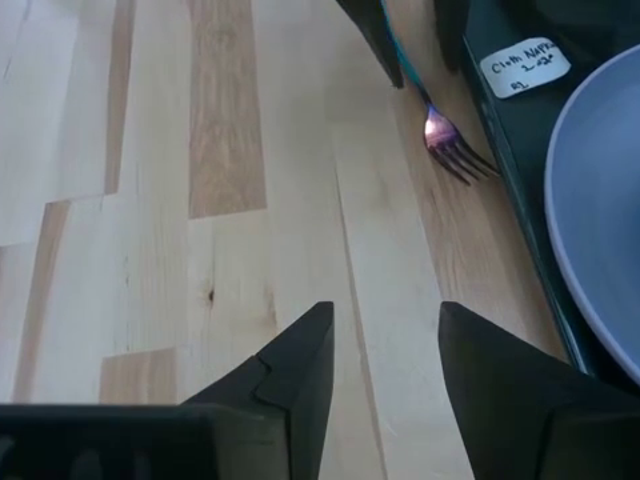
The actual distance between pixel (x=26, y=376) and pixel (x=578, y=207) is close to 296 millimeters.
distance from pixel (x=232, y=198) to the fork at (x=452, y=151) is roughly 140 millimeters
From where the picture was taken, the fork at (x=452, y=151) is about 263 millimeters away.
